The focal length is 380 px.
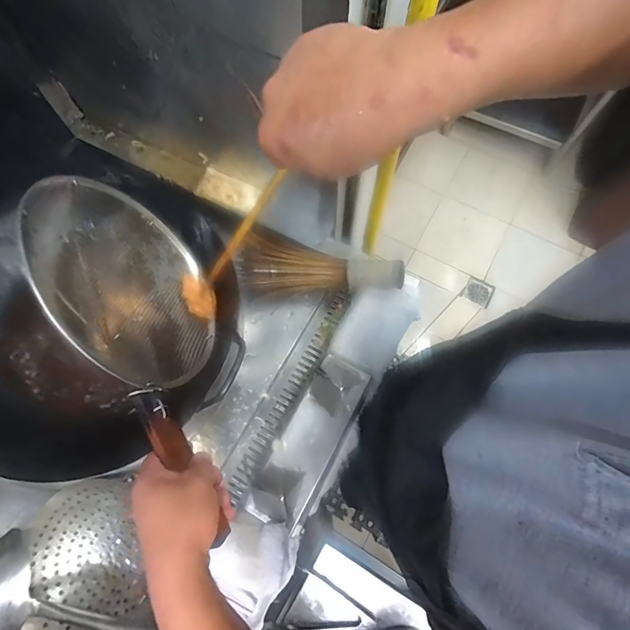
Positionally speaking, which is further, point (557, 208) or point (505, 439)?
point (557, 208)

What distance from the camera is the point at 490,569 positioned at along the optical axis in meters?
0.217

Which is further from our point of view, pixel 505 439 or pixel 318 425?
pixel 318 425

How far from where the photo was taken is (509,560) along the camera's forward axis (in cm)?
21.1

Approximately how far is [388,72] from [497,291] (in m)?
1.568

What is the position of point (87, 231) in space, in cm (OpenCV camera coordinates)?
(-29.3, -10.8, 49.1)

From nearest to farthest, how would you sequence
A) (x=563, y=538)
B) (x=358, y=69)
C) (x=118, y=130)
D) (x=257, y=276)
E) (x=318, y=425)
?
(x=563, y=538), (x=358, y=69), (x=318, y=425), (x=257, y=276), (x=118, y=130)

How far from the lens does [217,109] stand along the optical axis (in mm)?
565

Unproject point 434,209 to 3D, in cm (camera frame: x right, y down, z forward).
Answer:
(51.4, -45.2, 163.9)

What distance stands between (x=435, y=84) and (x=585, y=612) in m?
0.260

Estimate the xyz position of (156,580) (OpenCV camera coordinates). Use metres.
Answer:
(-0.121, 0.202, 0.291)

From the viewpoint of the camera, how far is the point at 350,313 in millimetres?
637

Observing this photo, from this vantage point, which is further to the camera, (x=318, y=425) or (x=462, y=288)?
(x=462, y=288)

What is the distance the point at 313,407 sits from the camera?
1.915 feet

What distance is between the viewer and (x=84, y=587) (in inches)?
22.44

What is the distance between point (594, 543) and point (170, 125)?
2.528 ft

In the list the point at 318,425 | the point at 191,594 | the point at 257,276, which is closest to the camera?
the point at 191,594

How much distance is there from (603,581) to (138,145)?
872 mm

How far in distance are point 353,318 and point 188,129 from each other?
43.2 centimetres

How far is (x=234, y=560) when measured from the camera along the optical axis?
480 mm

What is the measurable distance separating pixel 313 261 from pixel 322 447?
1.012ft

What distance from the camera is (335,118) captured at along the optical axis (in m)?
0.221

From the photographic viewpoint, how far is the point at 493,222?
168.7 centimetres
